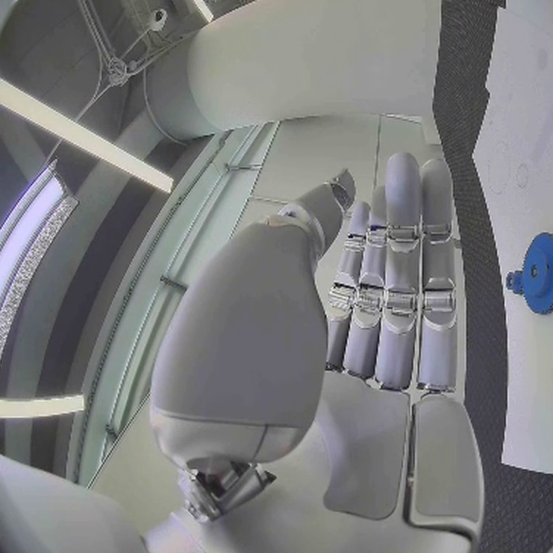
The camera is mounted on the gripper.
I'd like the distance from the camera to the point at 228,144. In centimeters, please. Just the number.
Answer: 194.3
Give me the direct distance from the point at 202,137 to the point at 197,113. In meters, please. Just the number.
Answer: 0.383
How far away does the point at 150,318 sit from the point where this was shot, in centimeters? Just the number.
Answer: 159.6
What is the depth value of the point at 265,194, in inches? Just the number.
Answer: 57.3
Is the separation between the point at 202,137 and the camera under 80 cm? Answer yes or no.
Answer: no
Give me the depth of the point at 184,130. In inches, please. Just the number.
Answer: 61.4
